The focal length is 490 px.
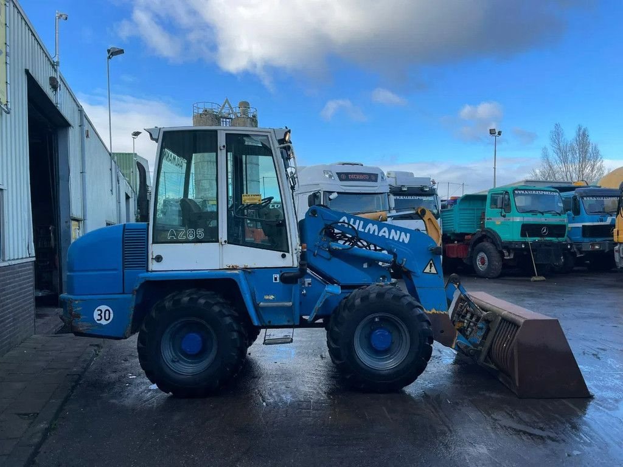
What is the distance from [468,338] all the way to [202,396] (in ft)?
10.3

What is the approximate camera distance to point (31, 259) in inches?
316

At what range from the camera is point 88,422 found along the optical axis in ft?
15.1

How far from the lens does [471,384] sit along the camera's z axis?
5.50m

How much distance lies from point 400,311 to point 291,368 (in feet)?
6.01

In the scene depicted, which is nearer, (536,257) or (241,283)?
(241,283)

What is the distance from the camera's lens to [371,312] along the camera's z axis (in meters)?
5.15

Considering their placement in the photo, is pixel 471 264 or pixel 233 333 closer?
pixel 233 333

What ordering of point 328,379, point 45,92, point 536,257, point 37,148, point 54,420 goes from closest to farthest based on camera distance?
1. point 54,420
2. point 328,379
3. point 45,92
4. point 37,148
5. point 536,257

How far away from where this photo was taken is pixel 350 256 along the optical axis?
579 cm

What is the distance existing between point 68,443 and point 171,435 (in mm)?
853

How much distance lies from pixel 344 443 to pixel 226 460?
3.15 feet

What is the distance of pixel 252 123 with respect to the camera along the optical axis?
38.7ft

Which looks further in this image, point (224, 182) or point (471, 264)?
point (471, 264)

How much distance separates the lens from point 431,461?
148 inches

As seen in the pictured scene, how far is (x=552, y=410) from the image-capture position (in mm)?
4699

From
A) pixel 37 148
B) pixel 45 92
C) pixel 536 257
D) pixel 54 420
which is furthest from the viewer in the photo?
pixel 536 257

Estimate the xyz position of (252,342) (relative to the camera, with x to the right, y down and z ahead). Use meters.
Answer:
(-0.76, 1.39, 6.30)

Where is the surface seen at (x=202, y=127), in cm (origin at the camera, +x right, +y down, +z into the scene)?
(-117, -113, 527)

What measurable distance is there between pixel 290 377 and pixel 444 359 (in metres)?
2.13

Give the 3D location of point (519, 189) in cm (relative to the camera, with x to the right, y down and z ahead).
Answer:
(683, -145, 1617)

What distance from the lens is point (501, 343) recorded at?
5438 mm

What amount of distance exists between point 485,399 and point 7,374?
18.1 ft
